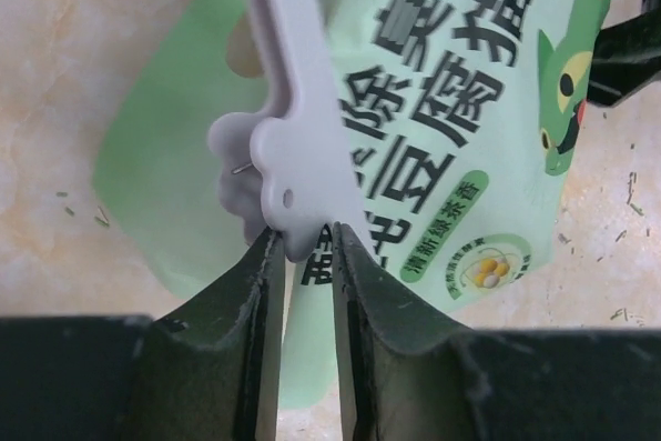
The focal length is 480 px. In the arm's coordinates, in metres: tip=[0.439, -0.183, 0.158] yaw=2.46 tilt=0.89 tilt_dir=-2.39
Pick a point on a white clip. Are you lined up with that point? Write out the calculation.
White clip: pixel (286, 188)
Going straight down, the gripper lands at: (309, 236)
Offset right in the image: about -0.008 m
Offset up in the image: about 0.015 m
Image right, in the arm's axes = (cos(yaw), sin(yaw)) = (cos(2.46), sin(2.46)) = (-0.777, 0.630)
Image up, in the arm's axes = (-sin(yaw), cos(yaw)) = (-0.630, -0.777)
Move = offset right * image right + offset up * image up = -0.008 * (-0.777, 0.630) + 0.015 * (-0.630, -0.777) = (-0.003, -0.017) m
New position = tip + move = (0.439, -0.183) + (-0.003, -0.017) = (0.436, -0.200) m
Length of the move = sqrt((-0.003)^2 + (-0.017)^2) = 0.017 m
Lined up (within 0.02 m)? 0.017 < 0.02, so yes
